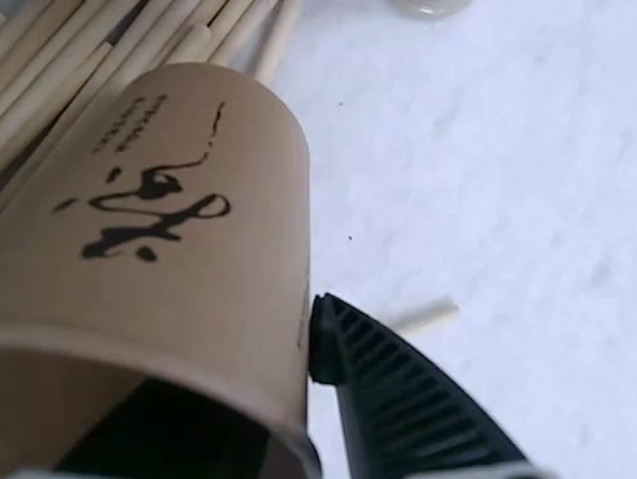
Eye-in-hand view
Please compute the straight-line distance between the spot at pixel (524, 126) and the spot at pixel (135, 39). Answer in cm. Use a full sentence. The vector from the spot at pixel (524, 126) to the spot at pixel (135, 39) has a length of 12.1 centimeters.
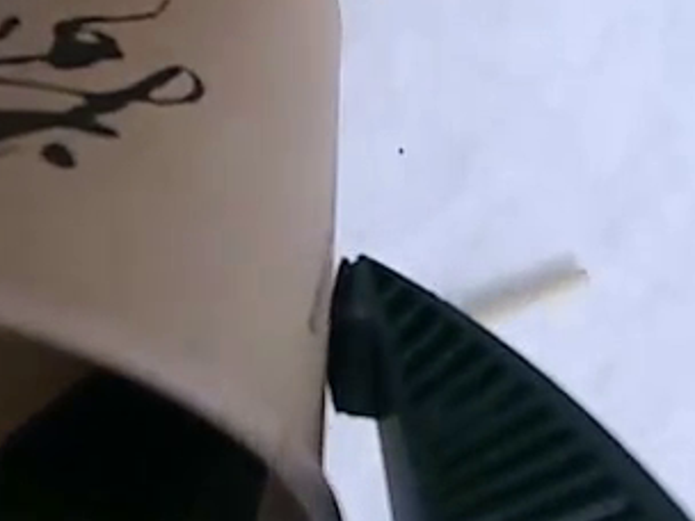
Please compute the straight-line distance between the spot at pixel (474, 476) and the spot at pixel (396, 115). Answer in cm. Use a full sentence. The vector from the spot at pixel (474, 476) to the spot at pixel (396, 115) has a length of 9.9 centimeters.
